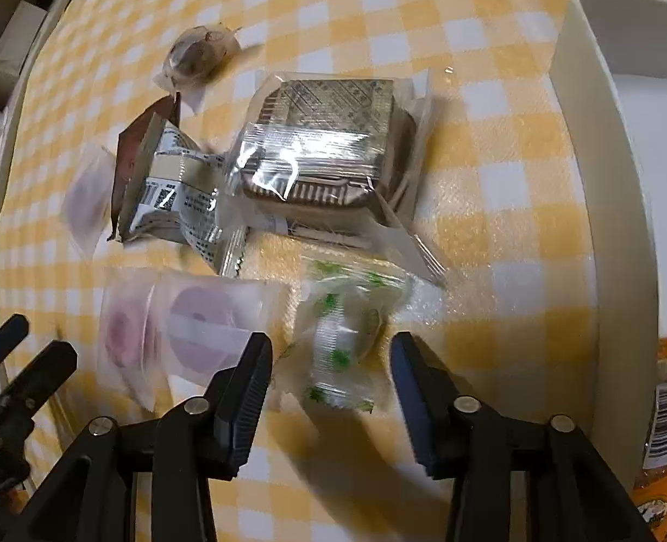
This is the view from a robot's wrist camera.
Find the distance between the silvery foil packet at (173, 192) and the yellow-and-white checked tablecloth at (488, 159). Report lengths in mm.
131 millimeters
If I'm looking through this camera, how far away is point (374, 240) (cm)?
11.8 centimeters
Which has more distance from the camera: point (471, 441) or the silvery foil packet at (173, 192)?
the silvery foil packet at (173, 192)
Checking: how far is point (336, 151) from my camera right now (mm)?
107 millimeters
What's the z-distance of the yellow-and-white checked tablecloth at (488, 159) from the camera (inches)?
4.5 inches
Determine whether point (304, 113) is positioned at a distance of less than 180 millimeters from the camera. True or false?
true
